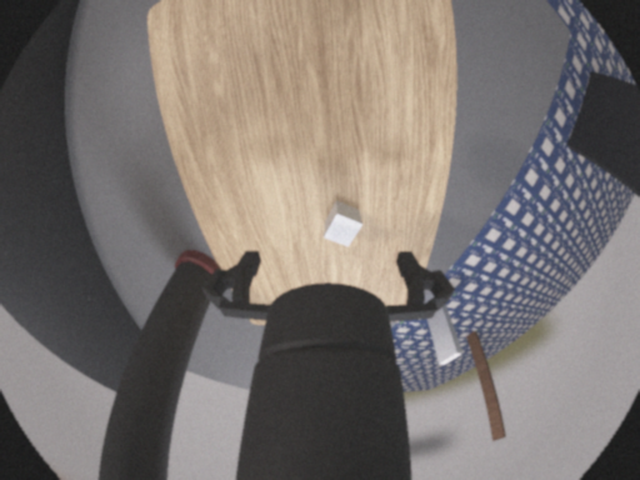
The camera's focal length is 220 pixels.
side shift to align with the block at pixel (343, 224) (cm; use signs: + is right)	1.6
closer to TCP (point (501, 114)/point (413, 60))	point (413, 60)
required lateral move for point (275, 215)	left
